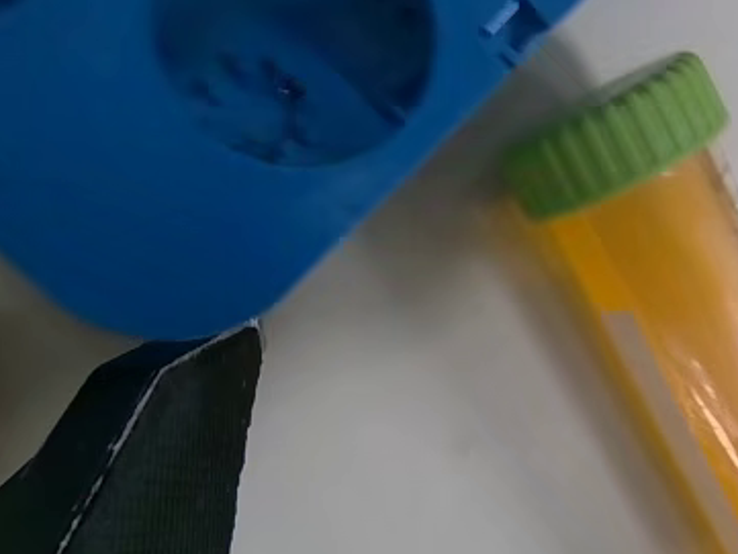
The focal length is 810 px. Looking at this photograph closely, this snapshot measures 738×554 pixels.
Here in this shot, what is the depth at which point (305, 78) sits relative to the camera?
9.4 cm

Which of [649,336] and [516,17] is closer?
[516,17]

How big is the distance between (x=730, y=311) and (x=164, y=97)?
9.0cm

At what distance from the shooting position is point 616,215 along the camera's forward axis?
12.0 cm

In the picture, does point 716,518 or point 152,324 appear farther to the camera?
point 716,518

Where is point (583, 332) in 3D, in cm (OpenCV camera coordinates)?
(3.9, 1.0, 14.2)

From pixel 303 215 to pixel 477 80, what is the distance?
24 millimetres

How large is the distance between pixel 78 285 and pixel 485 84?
0.047 m

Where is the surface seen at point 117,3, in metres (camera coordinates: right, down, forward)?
(-0.024, -0.027, 0.081)

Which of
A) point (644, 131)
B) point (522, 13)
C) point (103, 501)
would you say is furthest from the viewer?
point (644, 131)

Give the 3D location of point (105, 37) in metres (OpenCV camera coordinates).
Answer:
(-0.025, -0.023, 0.080)

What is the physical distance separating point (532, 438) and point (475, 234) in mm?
37

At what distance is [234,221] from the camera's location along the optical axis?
0.084 meters

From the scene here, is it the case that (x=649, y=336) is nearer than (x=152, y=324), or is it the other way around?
(x=152, y=324)

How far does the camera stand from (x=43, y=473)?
0.224 ft

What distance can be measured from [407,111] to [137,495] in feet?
0.156

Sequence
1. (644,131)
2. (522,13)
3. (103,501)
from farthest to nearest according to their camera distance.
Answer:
(644,131), (522,13), (103,501)

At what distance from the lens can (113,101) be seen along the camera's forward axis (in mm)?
81

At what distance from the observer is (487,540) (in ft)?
0.450

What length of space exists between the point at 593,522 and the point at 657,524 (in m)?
0.014

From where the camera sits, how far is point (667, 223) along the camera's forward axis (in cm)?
11.9

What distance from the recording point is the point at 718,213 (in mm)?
123

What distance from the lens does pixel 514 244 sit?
13.9cm
